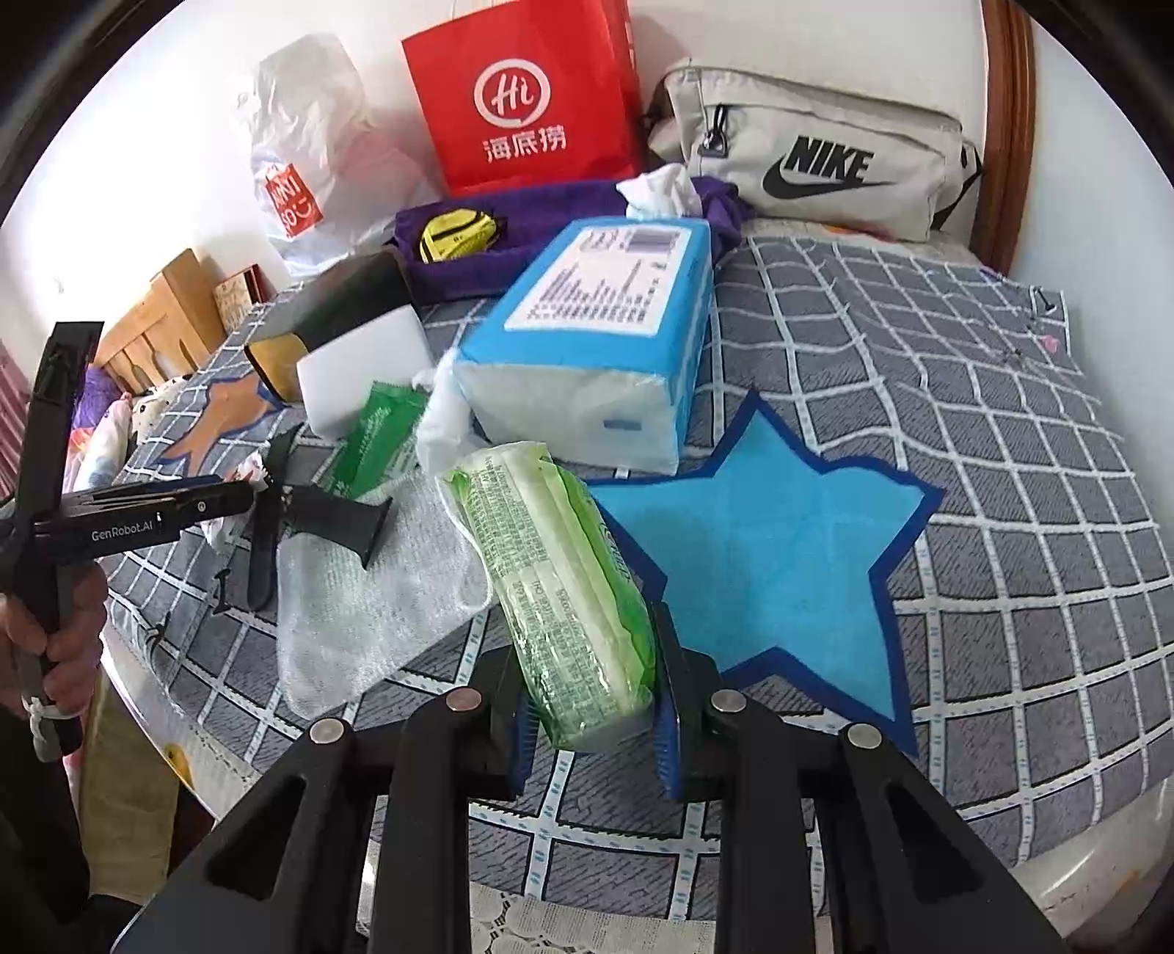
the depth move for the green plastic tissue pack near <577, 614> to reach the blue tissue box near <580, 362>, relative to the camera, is farther
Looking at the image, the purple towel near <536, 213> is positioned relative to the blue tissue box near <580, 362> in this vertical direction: up.
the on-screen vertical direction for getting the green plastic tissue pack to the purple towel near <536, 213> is up
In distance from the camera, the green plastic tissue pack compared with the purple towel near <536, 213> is closer.
